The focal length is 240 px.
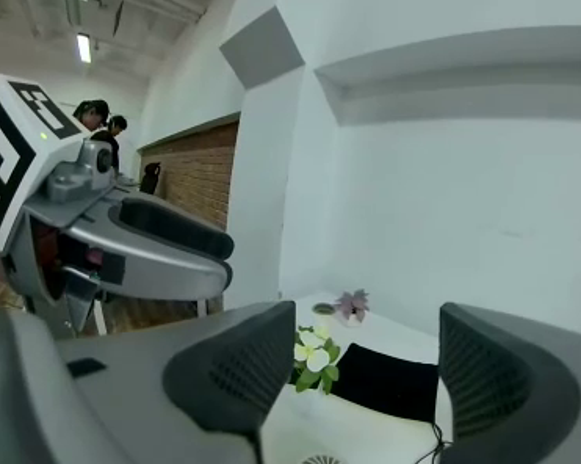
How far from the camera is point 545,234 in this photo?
331 millimetres

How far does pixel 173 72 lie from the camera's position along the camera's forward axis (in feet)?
8.940

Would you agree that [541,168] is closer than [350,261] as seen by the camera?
Yes

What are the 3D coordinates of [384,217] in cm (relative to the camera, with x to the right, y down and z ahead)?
(27.7, -4.0, 67.1)

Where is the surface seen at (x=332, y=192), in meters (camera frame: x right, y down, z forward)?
(0.146, -0.140, 0.828)

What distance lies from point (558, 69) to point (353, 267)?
0.836 metres

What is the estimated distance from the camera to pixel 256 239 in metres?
0.880

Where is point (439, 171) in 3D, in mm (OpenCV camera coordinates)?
(385, -154, 523)

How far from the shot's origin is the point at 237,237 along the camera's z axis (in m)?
0.995

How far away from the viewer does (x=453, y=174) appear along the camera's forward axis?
49.4cm

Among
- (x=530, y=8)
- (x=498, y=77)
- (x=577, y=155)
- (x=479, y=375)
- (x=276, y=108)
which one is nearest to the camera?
(x=479, y=375)

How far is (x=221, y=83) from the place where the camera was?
135.3 cm

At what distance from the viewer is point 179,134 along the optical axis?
220.3 cm

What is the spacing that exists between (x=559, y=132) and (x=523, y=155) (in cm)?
10.7

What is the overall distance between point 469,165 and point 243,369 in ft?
2.055

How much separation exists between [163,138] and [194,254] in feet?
10.186

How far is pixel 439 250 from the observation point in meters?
0.545

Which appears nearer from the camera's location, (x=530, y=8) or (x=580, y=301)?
(x=530, y=8)

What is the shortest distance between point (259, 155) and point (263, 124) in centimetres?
11.6

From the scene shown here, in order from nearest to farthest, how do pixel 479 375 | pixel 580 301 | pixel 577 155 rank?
pixel 479 375 → pixel 577 155 → pixel 580 301

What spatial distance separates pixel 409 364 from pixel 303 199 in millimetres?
549

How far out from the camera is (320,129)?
743 millimetres

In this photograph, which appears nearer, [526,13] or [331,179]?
[526,13]
